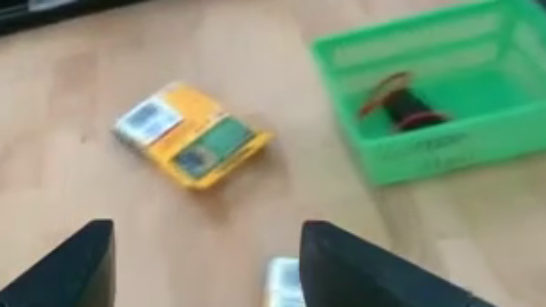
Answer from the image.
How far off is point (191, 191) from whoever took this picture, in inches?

The depth is 17.4 inches.

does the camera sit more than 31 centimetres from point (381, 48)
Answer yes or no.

yes

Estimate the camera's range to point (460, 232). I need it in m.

It's 0.401 metres away.

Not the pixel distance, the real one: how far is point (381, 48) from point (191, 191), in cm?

Looks like 17.4 centimetres.

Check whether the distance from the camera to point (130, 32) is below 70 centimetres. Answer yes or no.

yes

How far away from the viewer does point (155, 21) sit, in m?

That's 0.595 metres.

